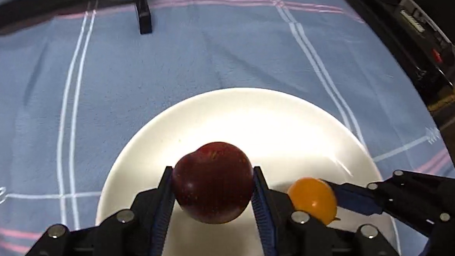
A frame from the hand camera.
### If someone said the red fruit located at (212, 182) is farther from the camera than the small orange fruit located at (311, 196), would they be wrong or right? Answer in JSON.
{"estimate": "wrong"}

### Of the two upright gridlines in a rule-of-thirds overlay, which one, left or right, is closer to the small orange fruit located at (311, 196)? Answer in JSON.
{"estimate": "right"}

### Which way should I push the red fruit located at (212, 182) to get it farther from the small orange fruit located at (311, 196): left or right, from the camera's view? Answer in JSON.
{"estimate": "left"}

